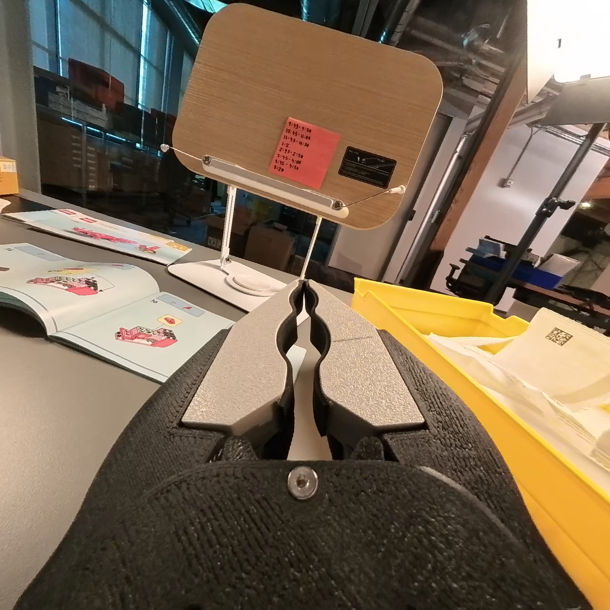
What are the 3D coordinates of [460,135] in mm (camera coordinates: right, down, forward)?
(2083, -2270, 3427)

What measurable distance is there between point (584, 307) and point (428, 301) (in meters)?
2.517

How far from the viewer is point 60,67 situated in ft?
9.563

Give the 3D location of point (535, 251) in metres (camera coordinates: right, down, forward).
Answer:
(4.079, -0.946, 4.522)

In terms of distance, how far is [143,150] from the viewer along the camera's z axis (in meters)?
3.759

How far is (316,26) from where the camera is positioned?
344 mm

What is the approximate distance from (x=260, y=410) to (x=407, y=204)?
14.170 ft

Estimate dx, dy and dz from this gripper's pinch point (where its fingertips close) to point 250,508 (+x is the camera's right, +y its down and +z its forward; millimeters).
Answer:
(-10, 51, -107)

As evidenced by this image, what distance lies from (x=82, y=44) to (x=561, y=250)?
7821 millimetres

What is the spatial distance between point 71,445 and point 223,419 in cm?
14.0

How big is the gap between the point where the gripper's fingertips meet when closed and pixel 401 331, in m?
0.091

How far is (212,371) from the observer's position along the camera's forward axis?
0.079 m

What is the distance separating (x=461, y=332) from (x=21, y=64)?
4.002 metres

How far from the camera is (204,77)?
14.26 inches

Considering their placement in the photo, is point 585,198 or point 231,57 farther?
point 585,198

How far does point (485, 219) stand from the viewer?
14.131ft

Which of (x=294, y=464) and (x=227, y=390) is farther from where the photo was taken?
(x=227, y=390)

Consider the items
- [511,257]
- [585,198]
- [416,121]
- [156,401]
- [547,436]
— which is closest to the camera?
[156,401]

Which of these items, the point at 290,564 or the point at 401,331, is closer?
the point at 290,564

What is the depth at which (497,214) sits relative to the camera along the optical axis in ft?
14.088

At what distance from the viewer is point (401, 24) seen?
90.62 inches

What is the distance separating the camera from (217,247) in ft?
9.929

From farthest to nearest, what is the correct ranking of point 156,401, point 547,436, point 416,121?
point 416,121
point 547,436
point 156,401

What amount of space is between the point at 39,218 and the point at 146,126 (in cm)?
465.1

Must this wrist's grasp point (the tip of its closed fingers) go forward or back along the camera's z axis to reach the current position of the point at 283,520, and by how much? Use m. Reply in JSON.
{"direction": "back", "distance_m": 0.108}

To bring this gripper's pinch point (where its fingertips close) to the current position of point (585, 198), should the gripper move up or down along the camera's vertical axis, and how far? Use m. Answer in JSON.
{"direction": "up", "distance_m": 1.832}

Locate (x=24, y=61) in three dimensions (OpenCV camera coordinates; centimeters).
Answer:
(-252.3, -218.9, 230.0)
